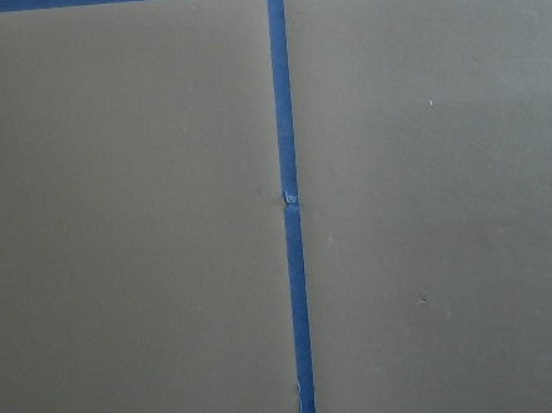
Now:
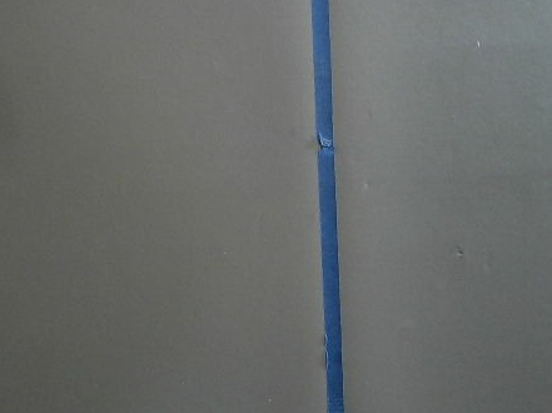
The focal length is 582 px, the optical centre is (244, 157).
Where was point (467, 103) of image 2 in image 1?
[423, 158]
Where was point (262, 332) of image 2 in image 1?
[237, 383]
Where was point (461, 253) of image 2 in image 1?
[424, 300]
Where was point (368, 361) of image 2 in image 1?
[340, 408]
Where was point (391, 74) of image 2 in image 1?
[350, 133]
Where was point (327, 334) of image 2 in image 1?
[299, 383]
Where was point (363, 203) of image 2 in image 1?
[329, 256]
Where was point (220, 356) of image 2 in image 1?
[198, 408]
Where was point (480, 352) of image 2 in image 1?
[447, 395]
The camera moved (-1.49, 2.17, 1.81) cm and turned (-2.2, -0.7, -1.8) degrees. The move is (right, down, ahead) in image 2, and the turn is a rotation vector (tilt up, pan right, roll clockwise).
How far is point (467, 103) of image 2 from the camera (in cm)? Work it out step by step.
In image 1: (423, 158)
Lens distortion: small
With the camera's turn undone = (423, 158) rotated by (2.2, 0.7, 1.8) degrees = (431, 141)
Parallax in y = 141 − 103 = 38 px
Pixels from centre = 141 − 157 = -16 px
Depth = (focal length × move down − pixels from centre × move ahead) ÷ parallax = (582 × 2.17 − (-16) × 1.81) ÷ 38 = (1262.94 − (-28.96)) ÷ 38 = 1291.9 ÷ 38 = 34.0 cm
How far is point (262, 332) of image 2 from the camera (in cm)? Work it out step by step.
In image 1: (237, 383)
Lens distortion: small
With the camera's turn undone = (237, 383) rotated by (2.2, 0.7, 1.8) degrees = (238, 357)
Parallax in y = 357 − 332 = 25 px
Pixels from centre = 357 − 157 = 200 px
Depth = (focal length × move down − pixels from centre × move ahead) ÷ parallax = (582 × 2.17 − 200 × 1.81) ÷ 25 = (1262.94 − 362) ÷ 25 = 900.94 ÷ 25 = 36.0 cm
